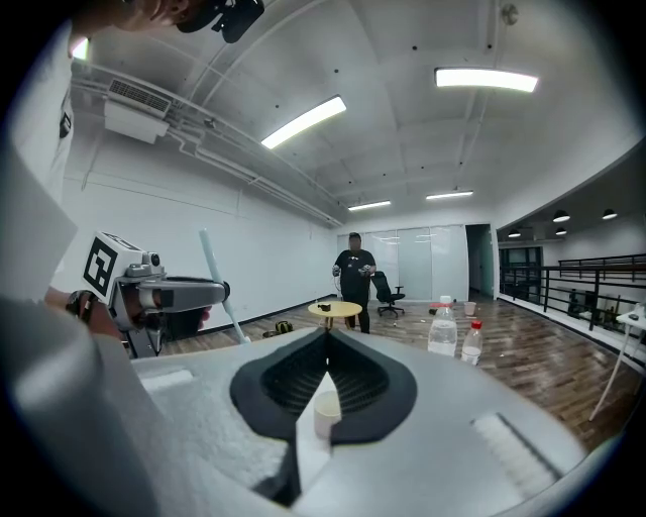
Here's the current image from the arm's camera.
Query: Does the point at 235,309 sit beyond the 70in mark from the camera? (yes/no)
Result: Yes
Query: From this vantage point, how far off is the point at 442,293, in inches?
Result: 159.7in
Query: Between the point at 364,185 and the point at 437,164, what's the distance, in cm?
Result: 217.2cm
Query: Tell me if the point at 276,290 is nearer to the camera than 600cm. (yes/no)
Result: Yes
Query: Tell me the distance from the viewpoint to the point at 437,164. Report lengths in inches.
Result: 125.9in
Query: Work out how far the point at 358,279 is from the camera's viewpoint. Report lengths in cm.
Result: 202.8cm
